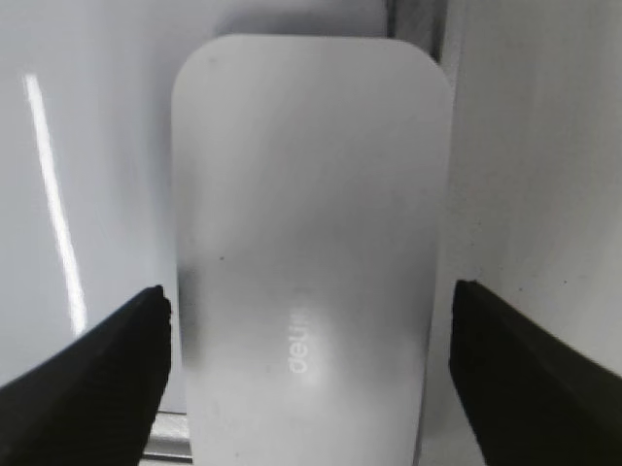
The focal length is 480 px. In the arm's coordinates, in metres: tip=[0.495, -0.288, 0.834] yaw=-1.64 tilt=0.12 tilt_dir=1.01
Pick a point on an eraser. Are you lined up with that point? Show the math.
Eraser: pixel (306, 252)
Spot straight below the gripper: (308, 315)
Error right in the image: about 0.001 m
Error up in the image: about 0.020 m
Image right, in the arm's axes = (cos(yaw), sin(yaw)) = (cos(-1.64), sin(-1.64)) = (-0.069, -0.998)
Image up, in the arm's axes = (-sin(yaw), cos(yaw)) = (0.998, -0.069)
Move = error right * image right + error up * image up = 0.001 * (-0.069, -0.998) + 0.020 * (0.998, -0.069) = (0.020, -0.002) m
Target = tip + move = (0.495, -0.288) + (0.020, -0.002) = (0.515, -0.290) m
Distance to move = sqrt(0.020^2 + (-0.002)^2) = 0.02010 m
Lined up (within 0.02 m)? 0.02010 >= 0.02, so no
